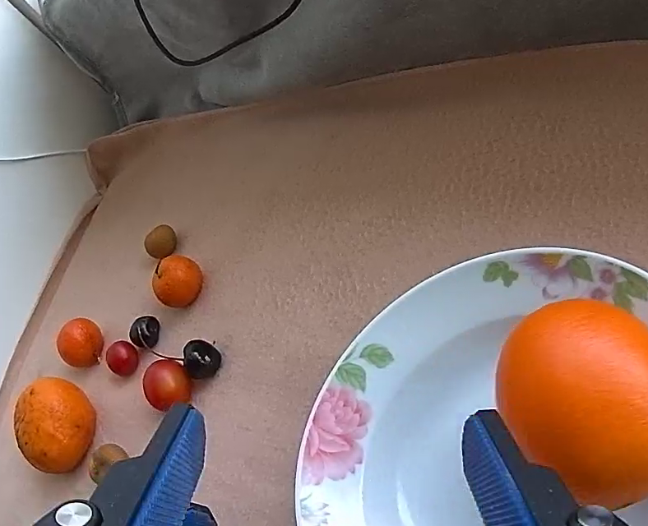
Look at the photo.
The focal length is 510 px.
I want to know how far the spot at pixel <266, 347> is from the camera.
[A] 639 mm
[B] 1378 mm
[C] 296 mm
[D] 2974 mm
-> C
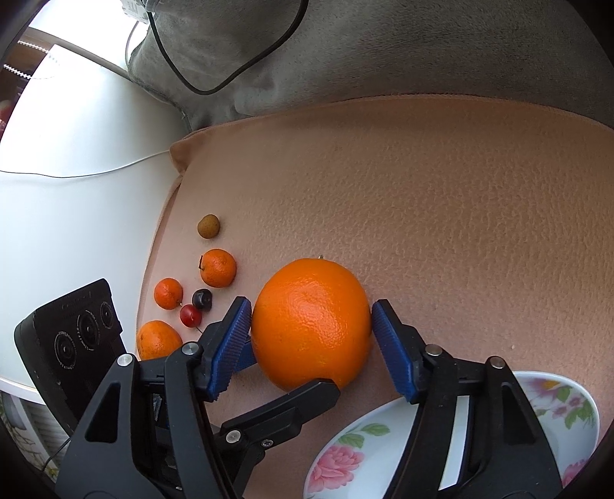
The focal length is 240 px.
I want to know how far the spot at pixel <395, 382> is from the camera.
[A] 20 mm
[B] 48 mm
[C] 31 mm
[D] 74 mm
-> D
